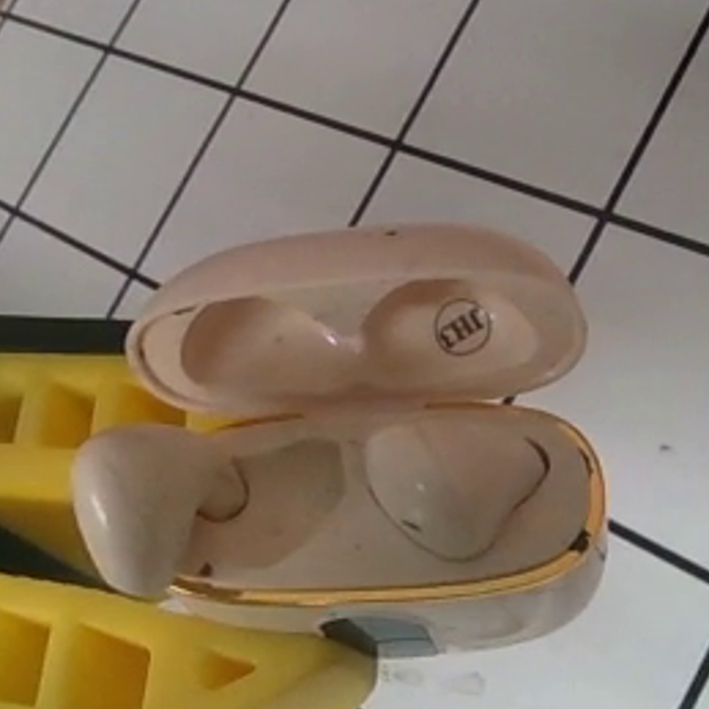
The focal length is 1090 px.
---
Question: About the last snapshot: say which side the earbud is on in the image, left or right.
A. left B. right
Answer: A

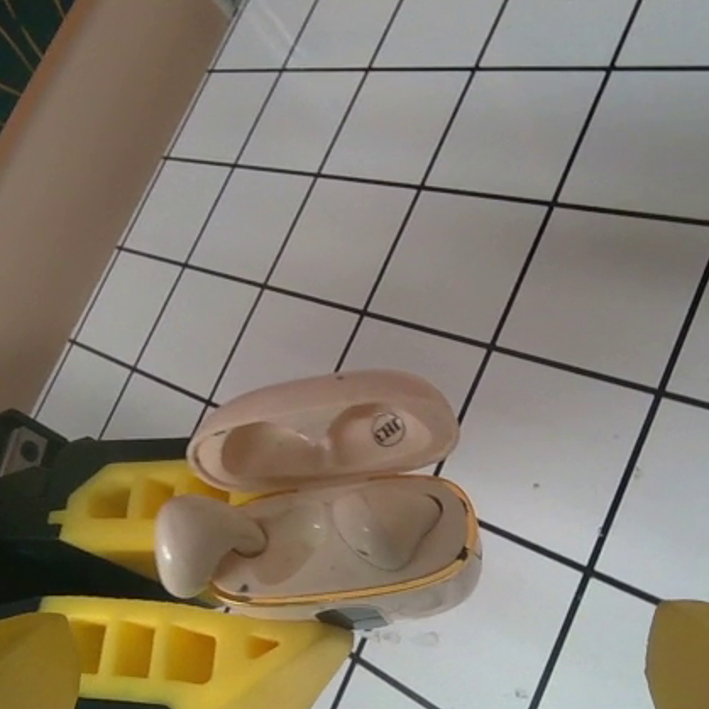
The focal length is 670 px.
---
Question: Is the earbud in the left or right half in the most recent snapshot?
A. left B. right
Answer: A

